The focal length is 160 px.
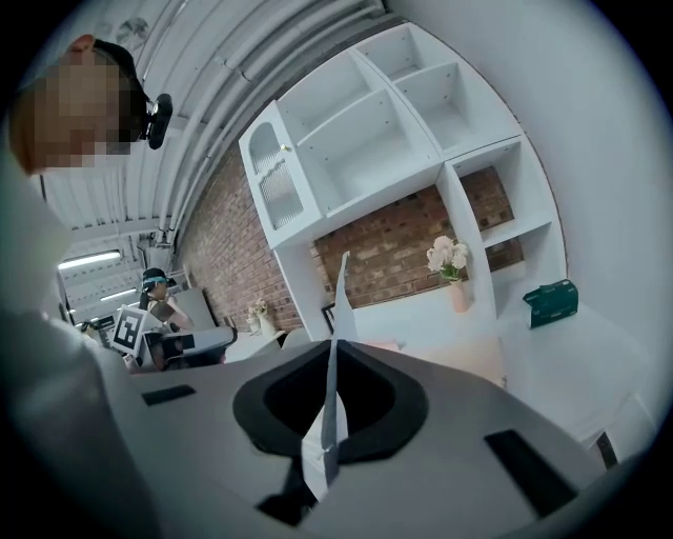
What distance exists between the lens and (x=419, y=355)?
0.421 metres

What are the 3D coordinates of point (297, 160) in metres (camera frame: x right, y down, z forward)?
(-0.149, -0.391, 0.519)

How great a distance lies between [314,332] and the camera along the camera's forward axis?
717mm

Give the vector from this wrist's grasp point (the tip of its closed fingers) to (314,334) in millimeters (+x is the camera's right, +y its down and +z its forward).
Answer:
(-98, 270, 606)

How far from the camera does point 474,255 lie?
0.408m

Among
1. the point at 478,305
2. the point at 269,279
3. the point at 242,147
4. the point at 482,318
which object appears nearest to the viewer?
the point at 482,318

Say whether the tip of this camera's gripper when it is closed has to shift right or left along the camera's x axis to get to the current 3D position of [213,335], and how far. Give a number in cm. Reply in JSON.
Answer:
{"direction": "left", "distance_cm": 16.6}

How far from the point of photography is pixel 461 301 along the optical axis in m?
0.511

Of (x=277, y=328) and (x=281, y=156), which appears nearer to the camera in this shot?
(x=281, y=156)

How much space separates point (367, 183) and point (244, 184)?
1.097 meters

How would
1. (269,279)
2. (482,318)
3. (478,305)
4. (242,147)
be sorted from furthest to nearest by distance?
(269,279), (242,147), (478,305), (482,318)

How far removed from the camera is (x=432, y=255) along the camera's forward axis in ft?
1.614

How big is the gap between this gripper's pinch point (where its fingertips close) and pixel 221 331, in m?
0.183

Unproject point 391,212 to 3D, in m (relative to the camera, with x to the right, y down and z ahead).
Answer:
(0.263, -0.260, 0.724)

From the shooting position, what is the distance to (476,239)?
0.357m

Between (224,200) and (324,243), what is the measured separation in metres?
1.245

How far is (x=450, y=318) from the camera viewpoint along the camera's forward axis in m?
0.515

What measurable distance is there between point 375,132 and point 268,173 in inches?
19.98

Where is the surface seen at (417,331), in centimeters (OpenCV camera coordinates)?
(30.8, 24.9, 54.3)

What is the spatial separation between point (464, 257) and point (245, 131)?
182.8 centimetres

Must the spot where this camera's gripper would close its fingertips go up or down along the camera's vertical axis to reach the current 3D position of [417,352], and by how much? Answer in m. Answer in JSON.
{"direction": "down", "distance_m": 0.220}

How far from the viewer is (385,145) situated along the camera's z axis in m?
0.597

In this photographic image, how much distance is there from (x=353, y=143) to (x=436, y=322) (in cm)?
84.1

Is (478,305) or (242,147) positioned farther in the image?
(242,147)

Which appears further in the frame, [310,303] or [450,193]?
[310,303]

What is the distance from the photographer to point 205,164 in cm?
119.1

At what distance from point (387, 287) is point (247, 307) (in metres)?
1.391
